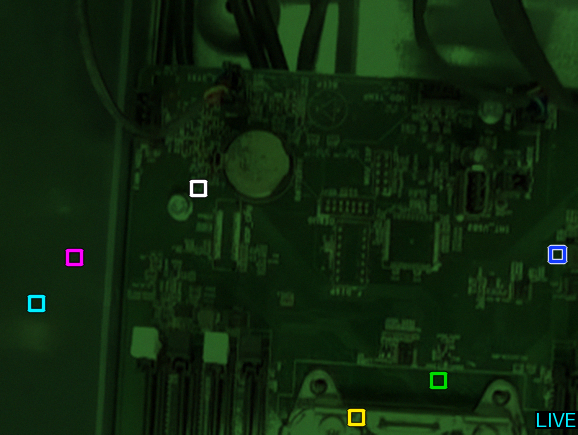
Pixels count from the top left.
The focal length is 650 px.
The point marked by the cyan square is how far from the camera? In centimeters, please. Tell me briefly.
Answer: Close to 15.8 centimetres.
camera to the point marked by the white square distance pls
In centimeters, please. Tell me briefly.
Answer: It's about 20.4 centimetres away.
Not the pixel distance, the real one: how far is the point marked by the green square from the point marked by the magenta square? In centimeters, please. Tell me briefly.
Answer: Roughly 11.1 centimetres in a straight line.
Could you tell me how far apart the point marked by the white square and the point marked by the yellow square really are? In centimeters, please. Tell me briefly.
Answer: The distance is about 8.5 centimetres.
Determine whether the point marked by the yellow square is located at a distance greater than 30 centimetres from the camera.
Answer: Nope.
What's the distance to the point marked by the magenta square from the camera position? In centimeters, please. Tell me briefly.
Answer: The camera is 17.8 centimetres from the point marked by the magenta square.
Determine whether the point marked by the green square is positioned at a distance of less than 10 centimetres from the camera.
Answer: Nope.
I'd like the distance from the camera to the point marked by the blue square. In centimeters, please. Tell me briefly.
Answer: 19.3 centimetres, roughly.
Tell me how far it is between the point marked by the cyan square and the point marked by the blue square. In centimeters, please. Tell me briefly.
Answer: roughly 14.7 centimetres
